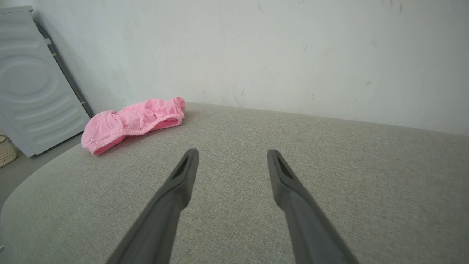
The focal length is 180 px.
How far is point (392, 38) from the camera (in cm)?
35.5
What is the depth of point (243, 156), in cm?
28.4
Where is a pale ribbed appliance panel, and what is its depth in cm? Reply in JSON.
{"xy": [32, 84], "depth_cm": 120.0}
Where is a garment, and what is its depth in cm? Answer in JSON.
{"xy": [128, 122], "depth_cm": 39.2}
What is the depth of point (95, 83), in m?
1.24
